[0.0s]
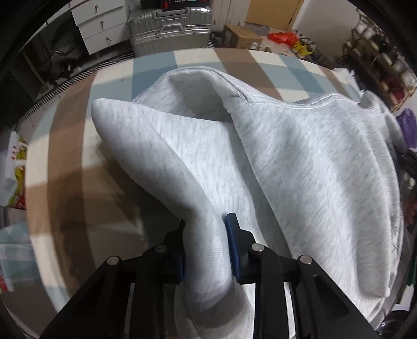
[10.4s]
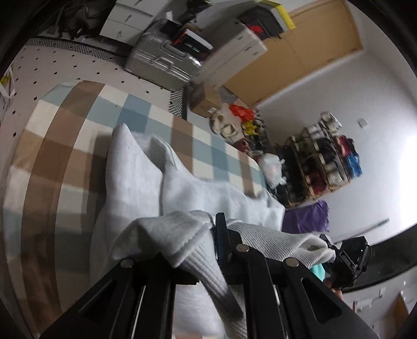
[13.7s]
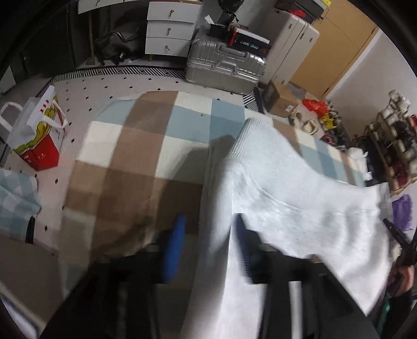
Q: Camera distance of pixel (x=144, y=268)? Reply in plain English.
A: The distance between the lens and pixel (x=144, y=268) is 6.3 cm.
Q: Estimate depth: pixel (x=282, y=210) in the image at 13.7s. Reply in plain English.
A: The photo places pixel (x=282, y=210) in the image at 13.7s at a depth of 19.7 cm.
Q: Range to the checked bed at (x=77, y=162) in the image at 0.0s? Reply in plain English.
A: The distance between the lens and the checked bed at (x=77, y=162) in the image at 0.0s is 13.4 cm.
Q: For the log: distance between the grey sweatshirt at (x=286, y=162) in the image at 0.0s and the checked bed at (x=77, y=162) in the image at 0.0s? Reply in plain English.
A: The Euclidean distance from the grey sweatshirt at (x=286, y=162) in the image at 0.0s to the checked bed at (x=77, y=162) in the image at 0.0s measures 21.6 cm.
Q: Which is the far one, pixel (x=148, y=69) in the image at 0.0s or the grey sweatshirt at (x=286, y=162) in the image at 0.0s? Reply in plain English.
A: Of pixel (x=148, y=69) in the image at 0.0s and the grey sweatshirt at (x=286, y=162) in the image at 0.0s, the camera is farther from pixel (x=148, y=69) in the image at 0.0s.
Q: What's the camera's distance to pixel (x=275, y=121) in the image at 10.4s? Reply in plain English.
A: The depth of pixel (x=275, y=121) in the image at 10.4s is 179.3 cm.
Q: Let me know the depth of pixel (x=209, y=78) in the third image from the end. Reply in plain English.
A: From the look of it, pixel (x=209, y=78) in the third image from the end is 13.1 cm from the camera.
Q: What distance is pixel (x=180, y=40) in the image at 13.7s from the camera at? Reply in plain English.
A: The distance between the lens and pixel (x=180, y=40) in the image at 13.7s is 80.2 cm.
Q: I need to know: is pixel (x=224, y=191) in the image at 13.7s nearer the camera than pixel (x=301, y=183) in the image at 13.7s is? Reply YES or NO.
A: YES
